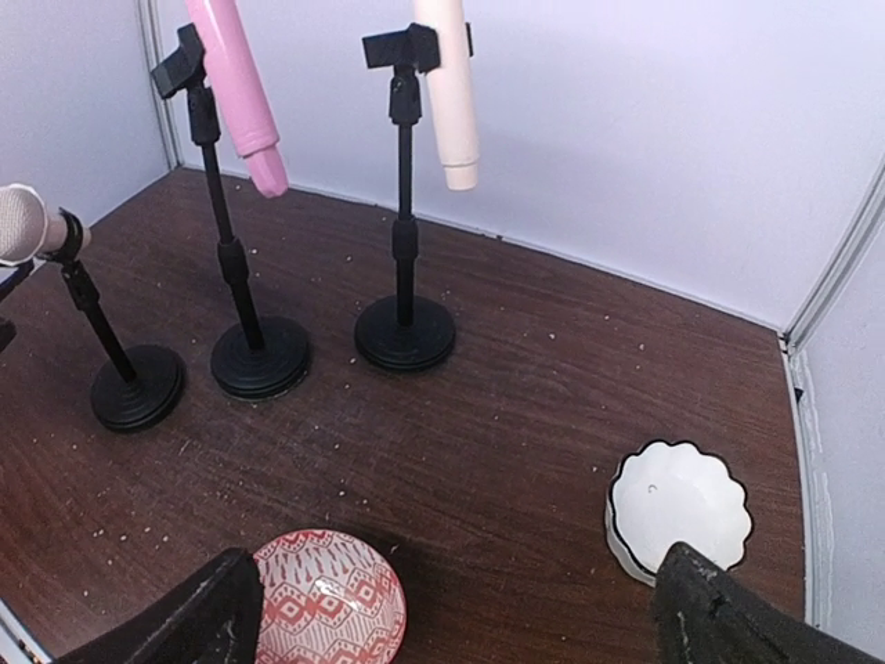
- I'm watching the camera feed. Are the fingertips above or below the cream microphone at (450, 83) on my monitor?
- below
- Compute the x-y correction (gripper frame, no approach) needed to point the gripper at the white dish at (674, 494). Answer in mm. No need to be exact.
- right: 204 millimetres; down: 205 millimetres
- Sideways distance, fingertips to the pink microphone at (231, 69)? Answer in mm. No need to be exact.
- left: 141 millimetres
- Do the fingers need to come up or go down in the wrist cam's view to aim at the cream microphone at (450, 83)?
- up
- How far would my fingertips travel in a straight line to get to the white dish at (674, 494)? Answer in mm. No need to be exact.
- 367 millimetres
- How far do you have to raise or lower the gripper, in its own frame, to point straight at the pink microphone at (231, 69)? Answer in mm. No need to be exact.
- up: 140 millimetres
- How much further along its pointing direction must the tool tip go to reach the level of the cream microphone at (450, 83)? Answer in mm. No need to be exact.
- 262 millimetres
